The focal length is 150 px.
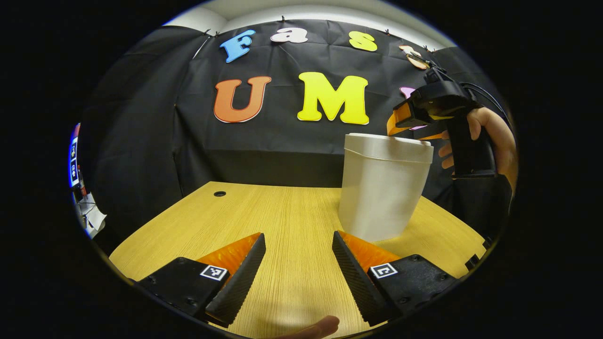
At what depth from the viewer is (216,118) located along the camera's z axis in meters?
0.580

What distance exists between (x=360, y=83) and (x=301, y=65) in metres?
0.299

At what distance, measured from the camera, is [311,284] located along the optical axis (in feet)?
0.637

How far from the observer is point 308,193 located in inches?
23.78

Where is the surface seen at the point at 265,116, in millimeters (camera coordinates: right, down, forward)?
(-147, -289, 595)

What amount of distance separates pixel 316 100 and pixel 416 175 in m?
0.527

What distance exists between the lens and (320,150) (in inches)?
24.69

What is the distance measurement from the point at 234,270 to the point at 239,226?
12.19 inches

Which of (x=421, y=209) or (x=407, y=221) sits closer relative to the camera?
(x=407, y=221)

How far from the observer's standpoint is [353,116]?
1.958ft

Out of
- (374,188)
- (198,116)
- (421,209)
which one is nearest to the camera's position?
(374,188)

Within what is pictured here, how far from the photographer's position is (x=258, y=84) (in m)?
0.556

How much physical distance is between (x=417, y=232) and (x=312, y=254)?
0.317m

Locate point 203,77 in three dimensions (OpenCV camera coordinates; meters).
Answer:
(-0.504, -0.579, 0.502)

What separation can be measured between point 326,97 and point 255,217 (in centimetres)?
60.6

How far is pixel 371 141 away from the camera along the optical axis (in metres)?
0.232

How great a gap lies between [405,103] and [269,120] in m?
0.540

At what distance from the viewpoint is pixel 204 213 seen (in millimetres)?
386

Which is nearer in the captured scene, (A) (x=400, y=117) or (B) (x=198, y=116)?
(A) (x=400, y=117)

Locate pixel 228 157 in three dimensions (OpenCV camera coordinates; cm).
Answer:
(-32.3, -9.2, 63.0)

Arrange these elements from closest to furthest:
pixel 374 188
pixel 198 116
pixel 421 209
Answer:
pixel 374 188 < pixel 421 209 < pixel 198 116

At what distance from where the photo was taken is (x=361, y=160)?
0.870 ft

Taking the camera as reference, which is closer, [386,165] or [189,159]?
[386,165]
